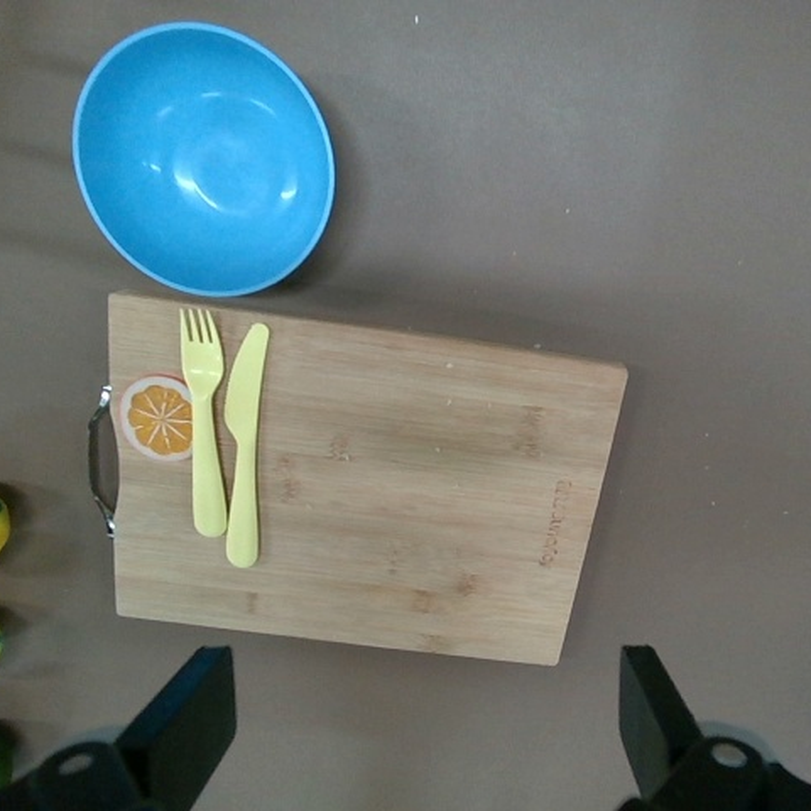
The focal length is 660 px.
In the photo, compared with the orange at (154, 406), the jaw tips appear lower.
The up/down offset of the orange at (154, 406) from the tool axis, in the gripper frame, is 4.4cm up.
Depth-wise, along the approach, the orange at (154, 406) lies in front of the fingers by 25.7cm.
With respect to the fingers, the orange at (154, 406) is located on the left.
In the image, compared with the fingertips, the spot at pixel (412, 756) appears lower.
